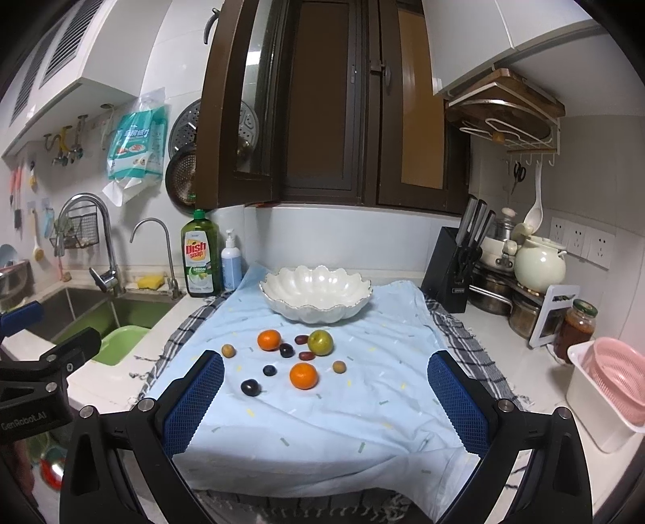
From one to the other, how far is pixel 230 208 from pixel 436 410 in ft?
2.369

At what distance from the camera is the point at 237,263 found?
0.691 meters

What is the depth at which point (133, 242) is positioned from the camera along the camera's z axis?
2.291ft

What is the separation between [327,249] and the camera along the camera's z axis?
75.6cm

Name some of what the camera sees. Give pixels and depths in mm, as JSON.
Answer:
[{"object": "fruits", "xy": [286, 349], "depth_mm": 441}]

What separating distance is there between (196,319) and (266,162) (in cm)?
45.6

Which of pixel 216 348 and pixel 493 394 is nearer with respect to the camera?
pixel 493 394

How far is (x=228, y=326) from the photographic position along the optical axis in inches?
20.54

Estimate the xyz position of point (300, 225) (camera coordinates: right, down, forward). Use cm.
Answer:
(-7.5, -15.4, 72.6)

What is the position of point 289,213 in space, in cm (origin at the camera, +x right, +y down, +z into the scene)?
(-10.8, -18.9, 71.1)

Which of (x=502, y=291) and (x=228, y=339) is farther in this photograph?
(x=502, y=291)

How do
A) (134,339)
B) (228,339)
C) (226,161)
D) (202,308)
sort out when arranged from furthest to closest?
1. (134,339)
2. (202,308)
3. (228,339)
4. (226,161)

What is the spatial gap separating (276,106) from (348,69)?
357 mm

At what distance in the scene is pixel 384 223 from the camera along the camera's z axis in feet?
2.415

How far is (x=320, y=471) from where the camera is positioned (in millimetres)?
226

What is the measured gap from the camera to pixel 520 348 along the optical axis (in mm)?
456

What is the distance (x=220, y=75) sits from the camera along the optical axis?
0.332m

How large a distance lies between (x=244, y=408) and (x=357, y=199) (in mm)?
735
